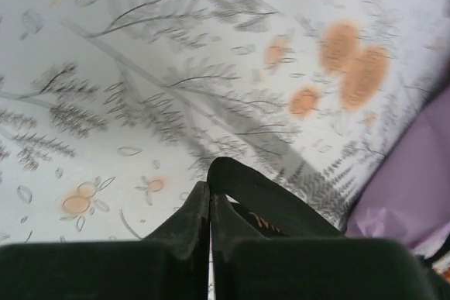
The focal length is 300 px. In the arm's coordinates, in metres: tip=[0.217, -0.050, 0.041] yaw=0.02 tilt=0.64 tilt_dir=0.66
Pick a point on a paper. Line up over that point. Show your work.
Paper: pixel (419, 174)
Spot straight below the gripper: (182, 162)
Gap right in the picture ≈ 0.203 m
Gap up in the picture ≈ -0.055 m
Picture right, in the arm's axes = (cos(yaw), sin(yaw)) = (cos(0.02), sin(0.02)) = (1.000, 0.020)
Picture up, in the arm's axes = (-sin(yaw), cos(yaw)) = (-0.020, 1.000)
Move = gap right · picture right + gap up · picture up = 0.203 · (1.000, 0.020) + (-0.055) · (-0.020, 1.000) = (0.204, -0.051) m
New position = tip + move = (0.217, -0.050) + (0.204, -0.051) = (0.421, -0.101) m
Distance to move = √(0.204² + (-0.051)²) = 0.210 m
Lined up before the move (within 0.02 m)? 0.210 ≥ 0.02, so no
